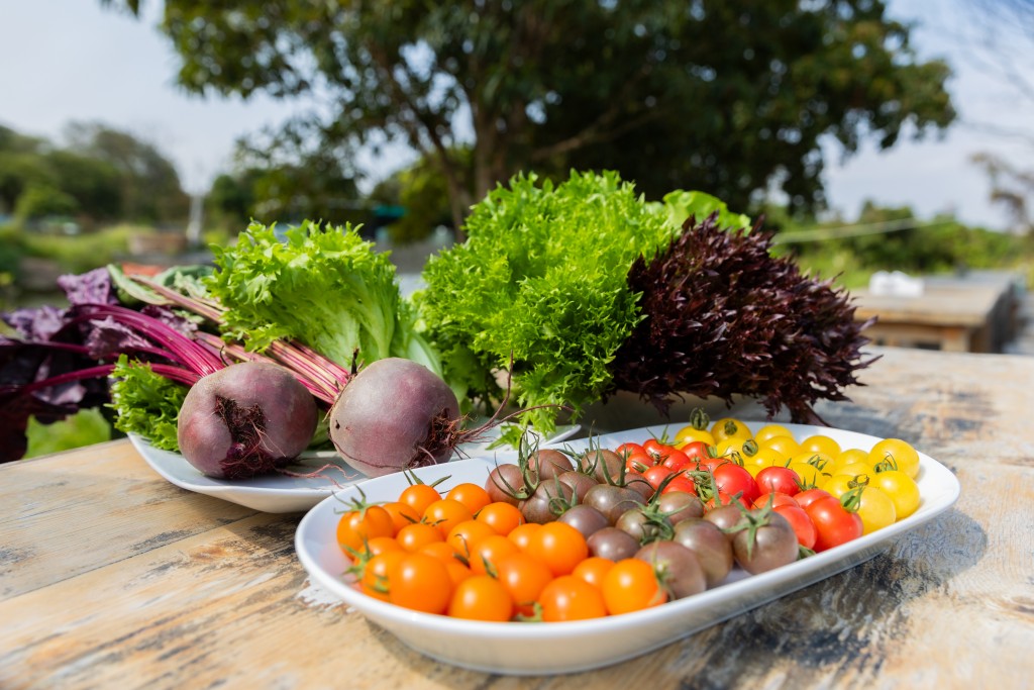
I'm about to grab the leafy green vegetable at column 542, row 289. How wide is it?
18.5cm
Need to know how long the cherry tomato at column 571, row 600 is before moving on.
2.7cm
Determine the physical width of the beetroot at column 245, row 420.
8.8cm
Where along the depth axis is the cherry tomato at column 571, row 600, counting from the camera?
36.1cm
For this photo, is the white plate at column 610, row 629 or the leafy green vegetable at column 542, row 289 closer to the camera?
the white plate
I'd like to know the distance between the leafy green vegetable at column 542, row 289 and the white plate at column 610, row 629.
28.2cm
